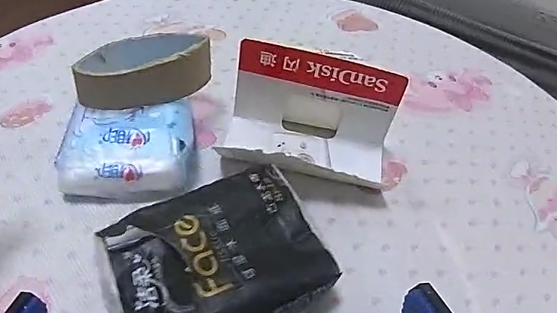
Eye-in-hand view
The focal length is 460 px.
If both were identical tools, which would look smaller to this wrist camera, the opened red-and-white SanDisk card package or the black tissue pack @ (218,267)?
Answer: the opened red-and-white SanDisk card package
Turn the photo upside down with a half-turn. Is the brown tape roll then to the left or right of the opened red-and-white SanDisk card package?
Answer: right
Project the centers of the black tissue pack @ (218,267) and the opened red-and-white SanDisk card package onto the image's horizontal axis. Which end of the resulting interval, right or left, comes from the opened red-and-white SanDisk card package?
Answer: right
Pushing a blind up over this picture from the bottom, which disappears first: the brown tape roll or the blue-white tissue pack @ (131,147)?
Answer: the blue-white tissue pack
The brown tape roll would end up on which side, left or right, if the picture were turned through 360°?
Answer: left
